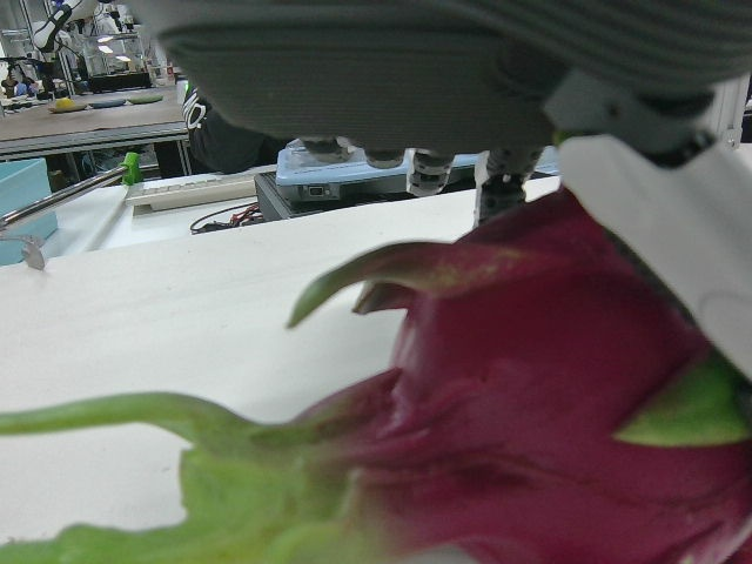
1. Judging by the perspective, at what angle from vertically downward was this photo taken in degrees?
66 deg
